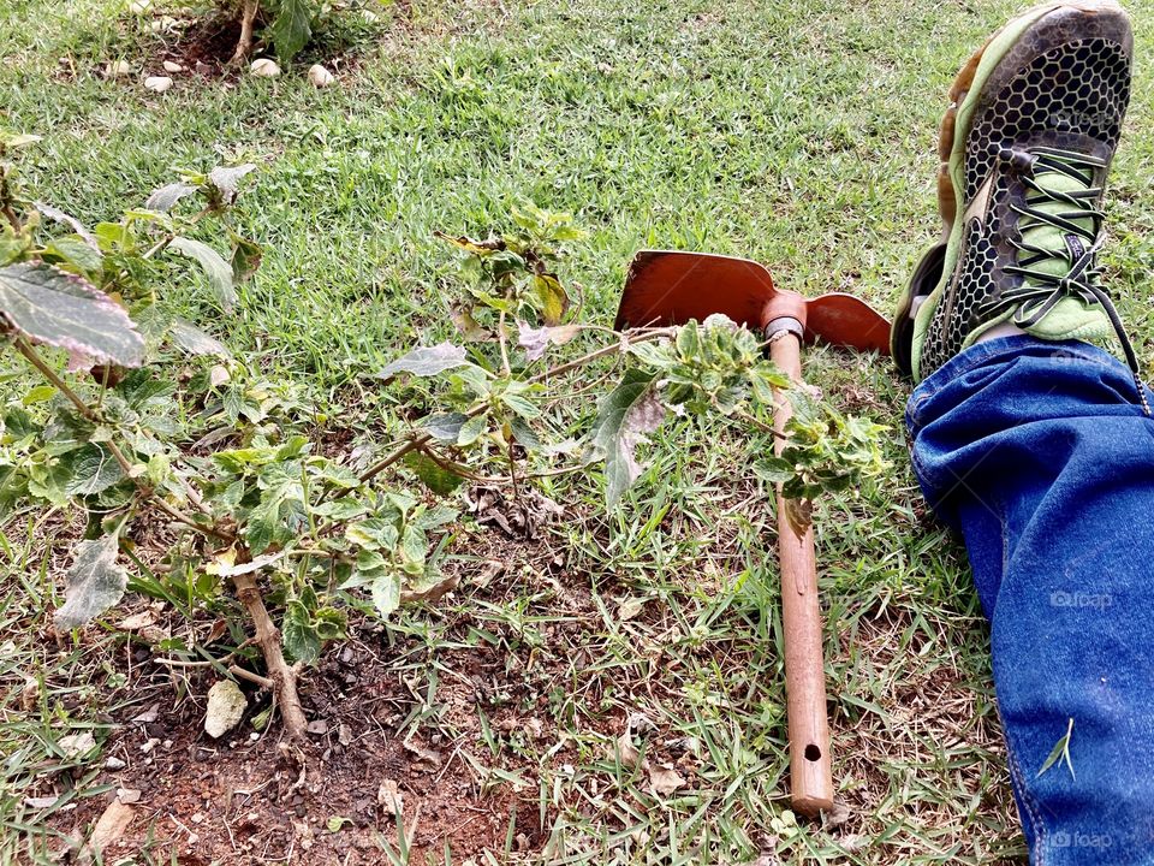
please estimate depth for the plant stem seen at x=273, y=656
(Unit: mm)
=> 589 millimetres
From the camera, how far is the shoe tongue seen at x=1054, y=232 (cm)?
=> 78.7 centimetres
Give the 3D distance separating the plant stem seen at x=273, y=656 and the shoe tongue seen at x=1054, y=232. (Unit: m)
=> 0.608 metres
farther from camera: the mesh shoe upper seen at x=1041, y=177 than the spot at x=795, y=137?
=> No
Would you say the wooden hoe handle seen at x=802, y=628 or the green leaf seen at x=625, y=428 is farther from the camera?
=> The wooden hoe handle
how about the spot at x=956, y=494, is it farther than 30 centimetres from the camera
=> Yes
